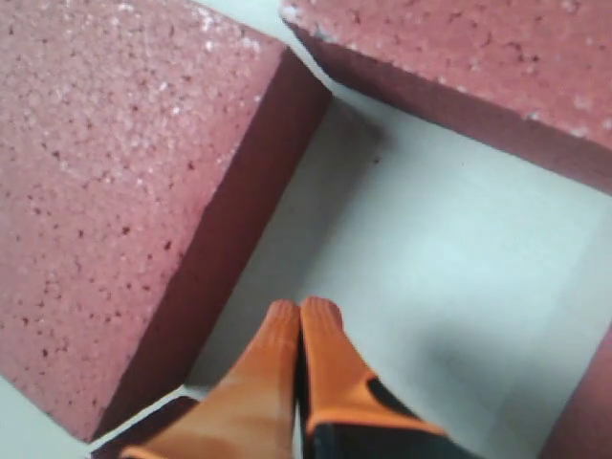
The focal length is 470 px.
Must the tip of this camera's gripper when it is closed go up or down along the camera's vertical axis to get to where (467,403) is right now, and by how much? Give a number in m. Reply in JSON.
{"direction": "down", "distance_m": 0.027}

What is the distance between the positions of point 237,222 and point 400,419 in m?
0.083

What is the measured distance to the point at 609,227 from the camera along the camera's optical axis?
135 mm

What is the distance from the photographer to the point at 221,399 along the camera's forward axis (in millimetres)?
73

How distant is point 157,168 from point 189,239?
0.021 meters

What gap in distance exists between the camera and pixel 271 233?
0.163 meters

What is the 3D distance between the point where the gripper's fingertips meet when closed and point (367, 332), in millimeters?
40

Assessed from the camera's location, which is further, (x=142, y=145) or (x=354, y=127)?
(x=354, y=127)

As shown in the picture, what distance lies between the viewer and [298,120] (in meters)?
0.141

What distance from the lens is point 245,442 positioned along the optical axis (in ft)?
0.201

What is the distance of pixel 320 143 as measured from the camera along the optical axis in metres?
0.158

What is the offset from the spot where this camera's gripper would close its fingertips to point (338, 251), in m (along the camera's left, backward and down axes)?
(-0.012, -0.036, -0.018)

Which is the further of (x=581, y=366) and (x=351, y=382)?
(x=581, y=366)

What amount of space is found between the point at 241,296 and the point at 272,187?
4.3 centimetres

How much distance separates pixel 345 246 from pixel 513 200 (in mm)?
53

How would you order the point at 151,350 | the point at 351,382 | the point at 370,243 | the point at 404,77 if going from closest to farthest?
the point at 351,382
the point at 404,77
the point at 151,350
the point at 370,243

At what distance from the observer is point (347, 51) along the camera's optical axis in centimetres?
11.3

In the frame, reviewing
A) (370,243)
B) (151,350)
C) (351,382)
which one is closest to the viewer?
(351,382)

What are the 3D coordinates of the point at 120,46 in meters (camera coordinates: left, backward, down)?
(0.049, -0.127, -0.044)

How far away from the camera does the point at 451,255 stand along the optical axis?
0.145 meters

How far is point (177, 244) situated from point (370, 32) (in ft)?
0.230

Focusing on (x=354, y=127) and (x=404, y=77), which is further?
(x=354, y=127)

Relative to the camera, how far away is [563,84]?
0.096 meters

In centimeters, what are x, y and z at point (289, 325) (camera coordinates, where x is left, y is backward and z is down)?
(0.3, -9.9, 2.4)

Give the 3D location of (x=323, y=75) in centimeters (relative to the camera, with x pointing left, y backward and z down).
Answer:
(-0.6, -15.7, -4.5)

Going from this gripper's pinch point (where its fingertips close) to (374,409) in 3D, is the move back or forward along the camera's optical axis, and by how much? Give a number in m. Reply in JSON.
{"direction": "back", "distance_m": 0.049}

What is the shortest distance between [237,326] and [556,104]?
120 millimetres
